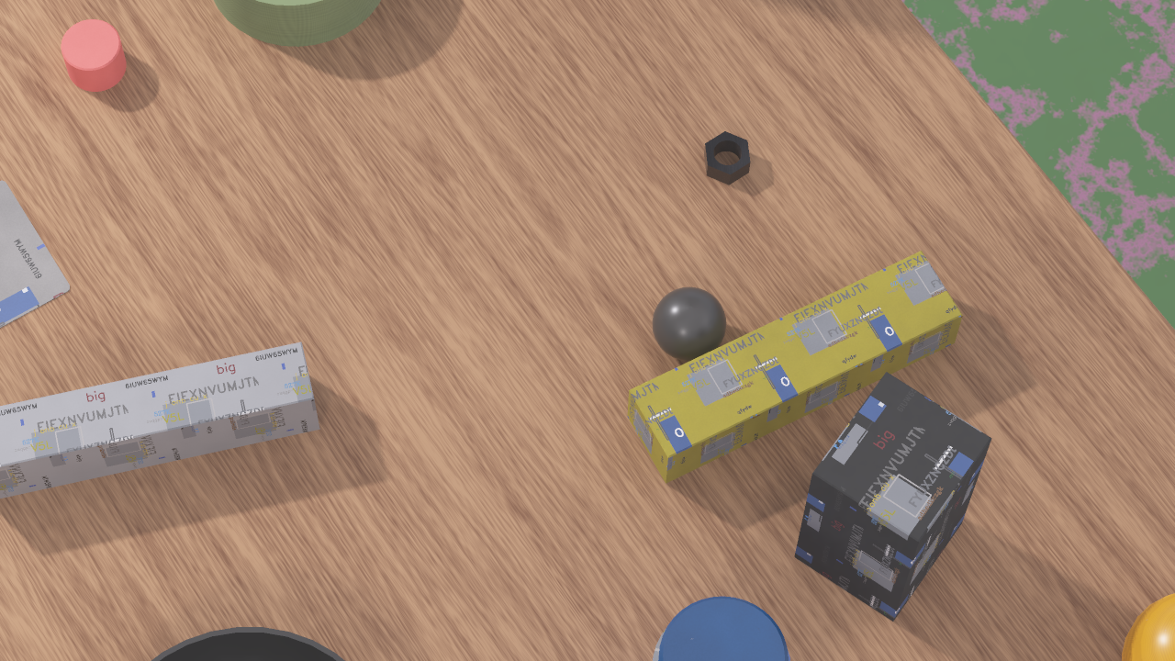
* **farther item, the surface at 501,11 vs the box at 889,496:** the surface at 501,11
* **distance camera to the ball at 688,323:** 1.7m
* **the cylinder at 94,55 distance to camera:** 1.7m
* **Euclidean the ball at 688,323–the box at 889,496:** 0.2m
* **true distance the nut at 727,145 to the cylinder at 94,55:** 0.4m
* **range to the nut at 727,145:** 1.7m
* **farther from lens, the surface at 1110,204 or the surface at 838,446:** the surface at 1110,204
